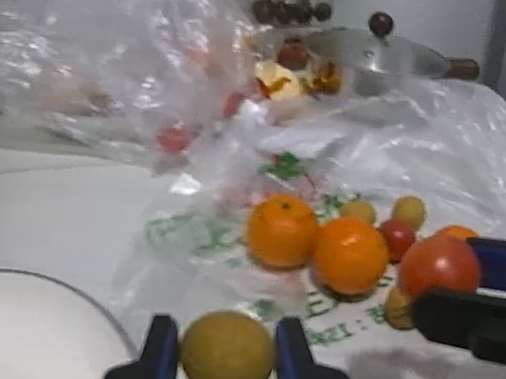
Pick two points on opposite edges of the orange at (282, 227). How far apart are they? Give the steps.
Physical size ≈ 4.4 cm
Opposite edges: (271, 268), (292, 196)
Size in the image = √((292 - 271)² + (268 - 196)²) = 75 px
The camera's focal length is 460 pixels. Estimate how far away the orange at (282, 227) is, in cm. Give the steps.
Distance = focal length × physical size / size in the image = 460 × 4.4 / 75 = 27.0 cm
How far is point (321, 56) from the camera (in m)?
0.437
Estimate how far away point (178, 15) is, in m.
0.361
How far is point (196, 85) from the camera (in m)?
0.366
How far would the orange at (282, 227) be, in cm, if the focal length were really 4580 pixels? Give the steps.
Distance = focal length × physical size / size in the image = 4580 × 4.4 / 75 = 268.7 cm
